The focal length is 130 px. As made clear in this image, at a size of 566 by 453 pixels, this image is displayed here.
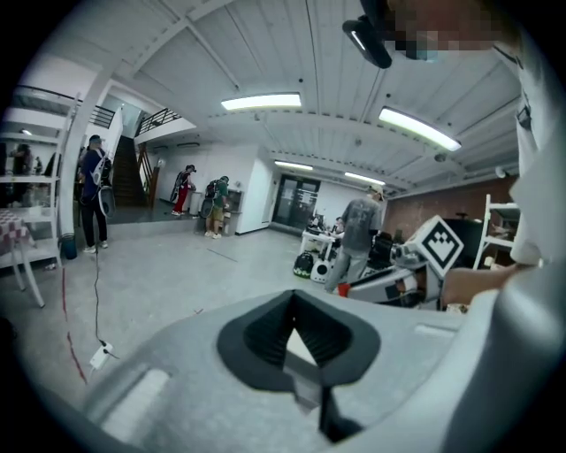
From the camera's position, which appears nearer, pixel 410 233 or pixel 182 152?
pixel 410 233

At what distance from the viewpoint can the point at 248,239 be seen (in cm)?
378.4

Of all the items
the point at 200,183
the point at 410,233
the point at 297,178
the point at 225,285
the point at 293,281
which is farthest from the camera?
the point at 297,178

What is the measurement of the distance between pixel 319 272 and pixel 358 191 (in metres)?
4.22

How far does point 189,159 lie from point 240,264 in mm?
4641

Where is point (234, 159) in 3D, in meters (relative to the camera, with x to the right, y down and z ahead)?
(-1.716, -2.042, 3.781)

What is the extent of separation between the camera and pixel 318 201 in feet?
17.61

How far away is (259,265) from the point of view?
239.0 cm

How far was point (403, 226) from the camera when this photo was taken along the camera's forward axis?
3530mm

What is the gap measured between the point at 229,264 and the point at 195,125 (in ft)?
11.54

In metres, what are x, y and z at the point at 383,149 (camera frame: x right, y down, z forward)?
(2.117, -1.707, 2.457)

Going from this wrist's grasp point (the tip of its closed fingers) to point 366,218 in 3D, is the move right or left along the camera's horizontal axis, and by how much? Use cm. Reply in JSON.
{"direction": "right", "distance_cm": 92.7}

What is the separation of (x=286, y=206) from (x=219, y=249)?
3.46 m

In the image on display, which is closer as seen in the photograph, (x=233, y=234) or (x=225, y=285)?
(x=225, y=285)

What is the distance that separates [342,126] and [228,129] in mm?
2889

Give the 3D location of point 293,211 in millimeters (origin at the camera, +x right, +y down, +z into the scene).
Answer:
(135, -540, 5459)

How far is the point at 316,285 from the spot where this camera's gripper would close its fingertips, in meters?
2.32

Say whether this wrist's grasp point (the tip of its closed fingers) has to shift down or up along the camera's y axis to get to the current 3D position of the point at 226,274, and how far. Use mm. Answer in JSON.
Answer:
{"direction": "down", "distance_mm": 687}

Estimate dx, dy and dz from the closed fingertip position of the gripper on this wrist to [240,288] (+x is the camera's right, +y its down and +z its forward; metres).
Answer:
(-0.652, 0.788, 1.507)

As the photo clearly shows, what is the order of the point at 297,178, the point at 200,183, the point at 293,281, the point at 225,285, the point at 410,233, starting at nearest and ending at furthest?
the point at 225,285, the point at 293,281, the point at 410,233, the point at 200,183, the point at 297,178

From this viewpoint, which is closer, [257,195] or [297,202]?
[257,195]

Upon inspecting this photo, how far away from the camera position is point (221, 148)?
3.85 m

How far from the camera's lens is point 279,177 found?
555.6cm

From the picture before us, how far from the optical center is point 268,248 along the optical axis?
344.2cm

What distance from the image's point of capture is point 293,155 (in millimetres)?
4188

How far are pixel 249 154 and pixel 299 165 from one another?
5.053ft

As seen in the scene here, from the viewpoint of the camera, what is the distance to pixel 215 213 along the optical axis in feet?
10.12
